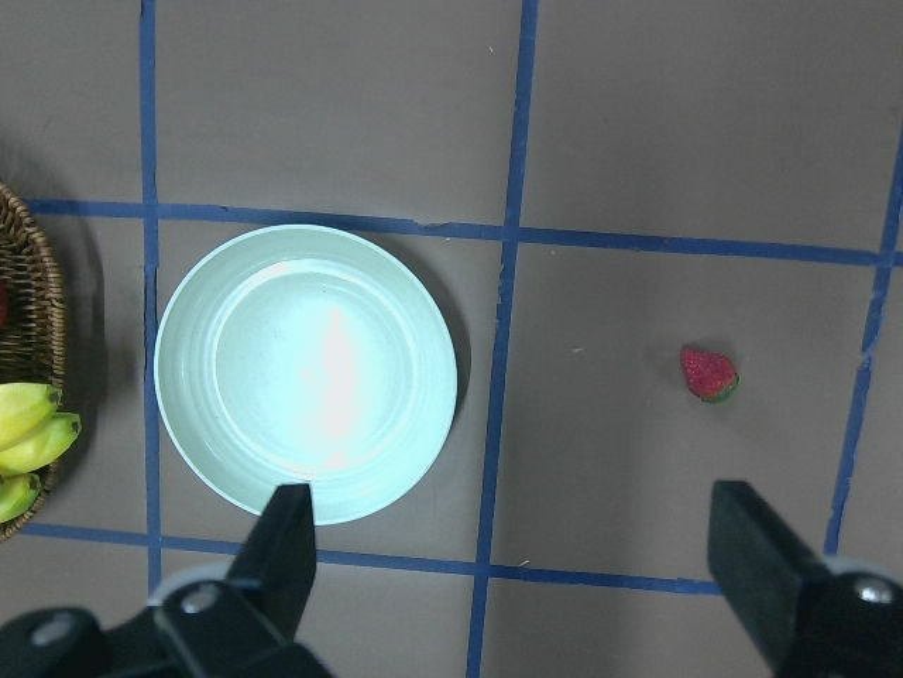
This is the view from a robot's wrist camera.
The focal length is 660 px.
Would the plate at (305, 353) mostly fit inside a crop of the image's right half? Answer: No
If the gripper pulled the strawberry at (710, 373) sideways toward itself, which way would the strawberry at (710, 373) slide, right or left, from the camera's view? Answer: Left
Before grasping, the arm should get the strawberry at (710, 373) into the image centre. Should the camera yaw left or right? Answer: Right
